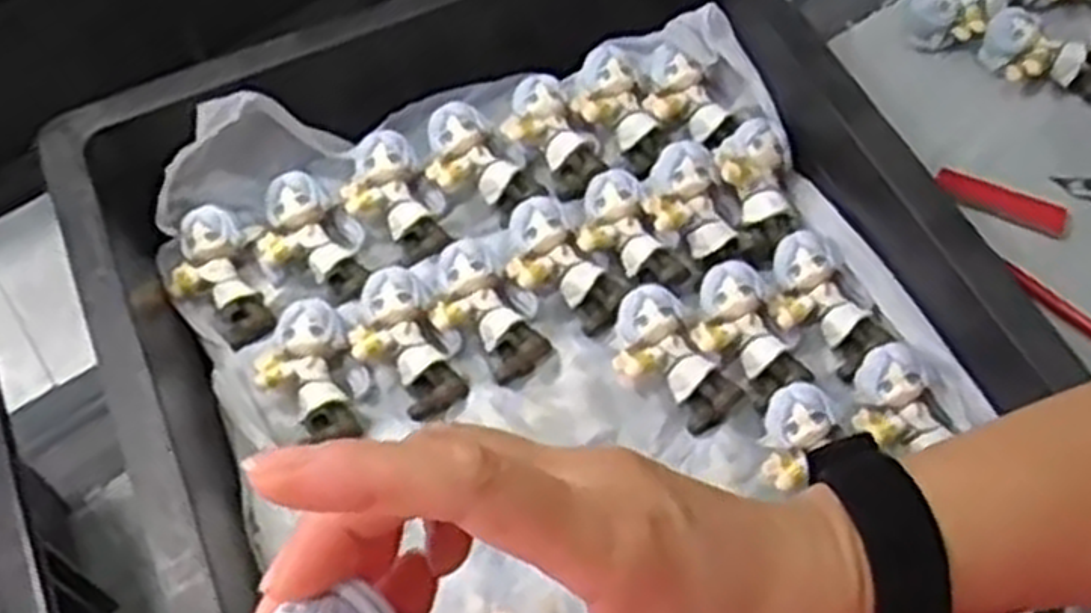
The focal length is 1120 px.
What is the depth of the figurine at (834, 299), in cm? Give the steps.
Edges: (777, 245), (865, 360)
Actual span ~ 6.1 cm
Span in the image = sqrt((865 - 777)**2 + (360 - 245)**2) = 145 px
Distance = focal length * actual span / span in the image = 1120 * 6.1 / 145 = 47.1 cm
